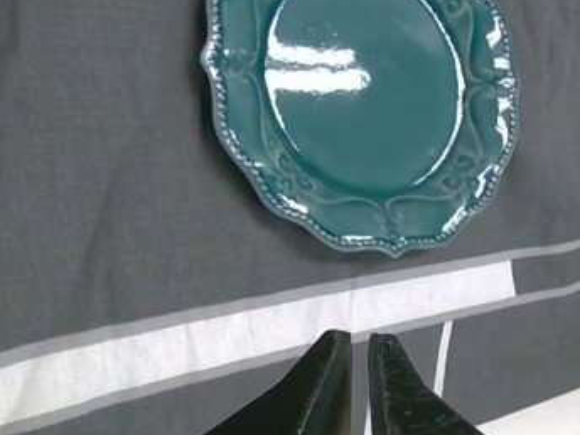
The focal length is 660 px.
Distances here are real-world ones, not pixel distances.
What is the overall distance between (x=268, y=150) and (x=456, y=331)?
167 millimetres

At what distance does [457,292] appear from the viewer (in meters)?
0.413

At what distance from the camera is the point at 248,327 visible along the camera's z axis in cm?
35.5

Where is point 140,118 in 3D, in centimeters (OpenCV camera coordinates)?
(-7.1, -4.7, 33.8)

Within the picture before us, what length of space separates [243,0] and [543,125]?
0.223 metres

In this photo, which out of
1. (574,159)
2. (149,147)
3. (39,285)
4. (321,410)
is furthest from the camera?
(574,159)

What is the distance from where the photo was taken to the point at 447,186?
39.9 cm

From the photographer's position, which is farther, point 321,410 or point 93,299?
point 93,299

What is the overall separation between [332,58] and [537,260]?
0.197 m

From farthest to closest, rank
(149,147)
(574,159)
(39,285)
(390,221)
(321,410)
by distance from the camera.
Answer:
(574,159)
(390,221)
(149,147)
(39,285)
(321,410)

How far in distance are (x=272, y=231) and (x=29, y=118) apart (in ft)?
0.414

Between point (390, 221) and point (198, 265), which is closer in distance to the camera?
point (198, 265)

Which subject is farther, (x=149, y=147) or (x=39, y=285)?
(x=149, y=147)

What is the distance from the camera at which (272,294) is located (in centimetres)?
36.1

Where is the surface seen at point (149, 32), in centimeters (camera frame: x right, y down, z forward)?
(-6.7, -8.9, 34.1)

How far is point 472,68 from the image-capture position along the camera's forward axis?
16.42 inches

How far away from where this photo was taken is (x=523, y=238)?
43.6 centimetres

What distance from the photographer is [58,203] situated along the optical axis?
0.320 m

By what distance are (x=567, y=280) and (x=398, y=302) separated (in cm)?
14.5

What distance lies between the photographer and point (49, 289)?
0.316 metres

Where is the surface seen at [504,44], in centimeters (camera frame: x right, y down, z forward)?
(13.9, -11.2, 42.2)

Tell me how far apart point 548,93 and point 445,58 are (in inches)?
3.56

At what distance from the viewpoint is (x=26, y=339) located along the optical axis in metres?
0.311
